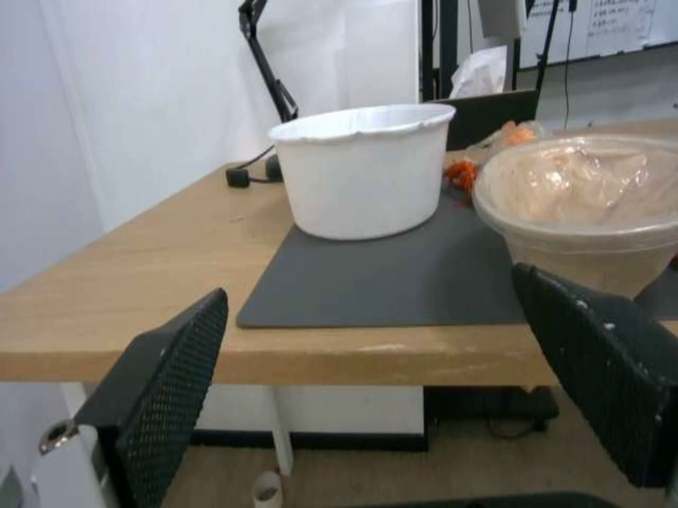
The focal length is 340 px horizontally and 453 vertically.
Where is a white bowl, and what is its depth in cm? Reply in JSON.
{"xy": [361, 168], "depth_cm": 34.7}
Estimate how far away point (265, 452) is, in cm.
117.7
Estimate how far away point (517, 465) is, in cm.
104.5
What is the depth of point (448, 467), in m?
1.06
